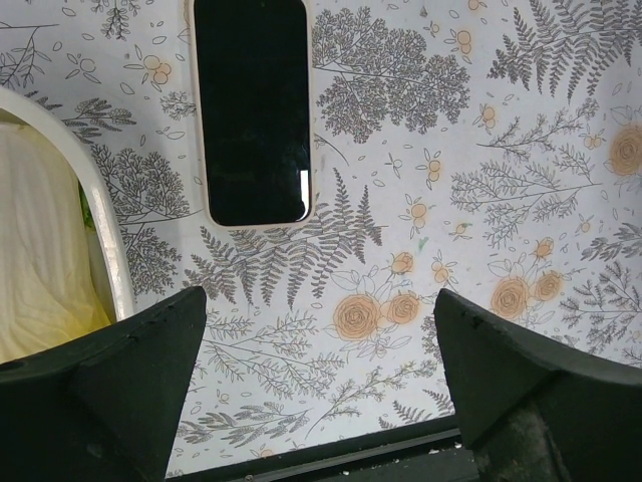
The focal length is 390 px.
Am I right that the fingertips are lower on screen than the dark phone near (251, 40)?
yes
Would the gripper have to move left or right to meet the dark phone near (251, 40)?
left
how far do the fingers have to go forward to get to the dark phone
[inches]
7
